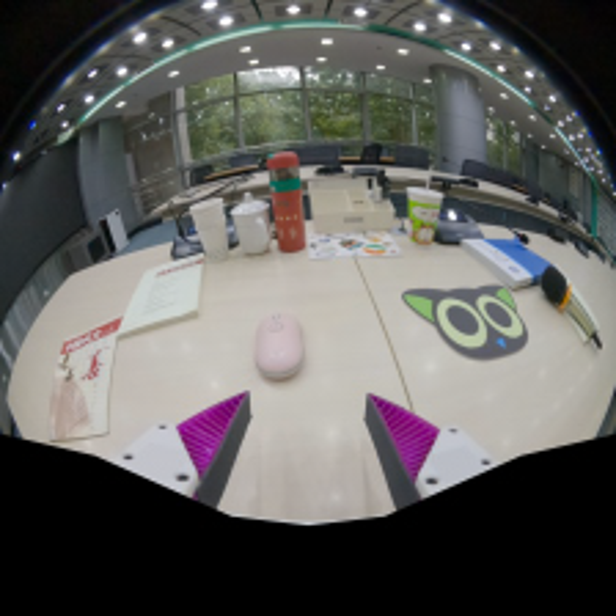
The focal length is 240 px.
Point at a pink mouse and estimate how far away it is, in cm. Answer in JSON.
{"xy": [279, 350], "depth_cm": 27.0}
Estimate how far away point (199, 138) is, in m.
3.65
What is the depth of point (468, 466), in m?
0.06
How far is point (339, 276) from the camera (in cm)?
43.7
